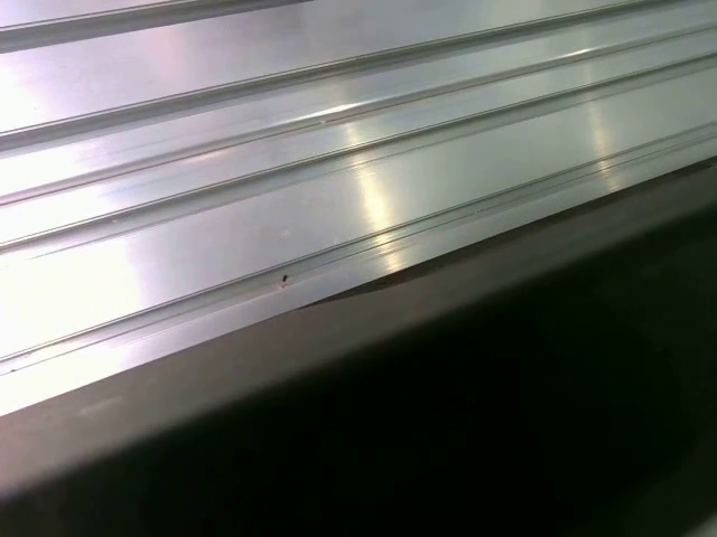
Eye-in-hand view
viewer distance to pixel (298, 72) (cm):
18.9
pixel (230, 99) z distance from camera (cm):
18.1
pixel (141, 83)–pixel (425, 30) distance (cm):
12.6
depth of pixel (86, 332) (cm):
16.9
